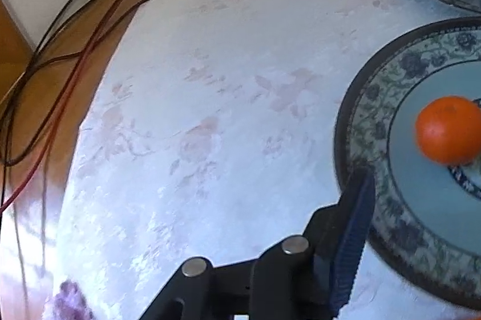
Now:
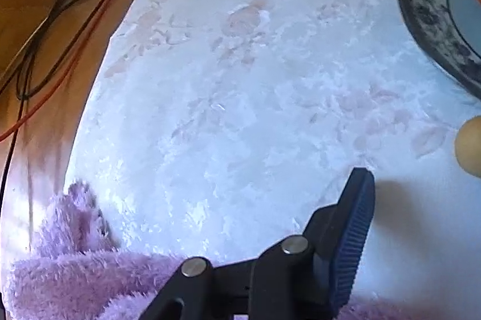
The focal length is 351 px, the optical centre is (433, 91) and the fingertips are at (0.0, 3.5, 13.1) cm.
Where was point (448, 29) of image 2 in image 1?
[384, 181]
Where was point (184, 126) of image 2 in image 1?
[153, 250]
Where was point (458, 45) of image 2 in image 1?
[392, 201]
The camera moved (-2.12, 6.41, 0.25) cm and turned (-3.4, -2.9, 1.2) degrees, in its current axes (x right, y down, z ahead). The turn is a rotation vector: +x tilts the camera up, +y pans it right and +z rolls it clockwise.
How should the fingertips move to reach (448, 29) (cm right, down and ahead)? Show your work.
Same point in image 1: (384, 181)
Lens distortion: small
Corrected for the turn = (384, 181) rotated by (3.4, 2.9, -1.2) degrees = (404, 159)
Disparity in y = 159 - 29 = 130 px
Pixels from centre = 159 - 91 = 68 px
Depth = (focal length × move down - pixels from centre × move ahead) / disparity = (351 × 6.41 - 68 × 0.25) / 130 = (2249.91 - 17) / 130 = 2232.91 / 130 = 17.2 cm
Right of the camera = (x - centre x) × depth / focal length = (448 - 433) × 17.2 / 351 = 0.7 cm
Down from the camera = (y - centre y) × depth / focal length = (29 - 91) × 17.2 / 351 = -3.0 cm
Offset = (right, down, depth) - fingertips = (0.7, -3.0, 17.2) - (0.0, 3.5, 13.1) = (0.7, -6.5, 4.1) cm
Between the fingers? no
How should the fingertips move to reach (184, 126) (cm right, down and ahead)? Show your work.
Same point in image 1: (153, 250)
Lens distortion: too large to triangulate
Depth by eye ≈ 13.8 cm
Right of the camera ≈ -12.1 cm
Down from the camera ≈ 1.7 cm
Offset = (right, down, depth) - fingertips = (-12.1, 1.7, 13.8) - (0.0, 3.5, 13.1) = (-12.1, -1.8, 0.7) cm
Between the fingers? no
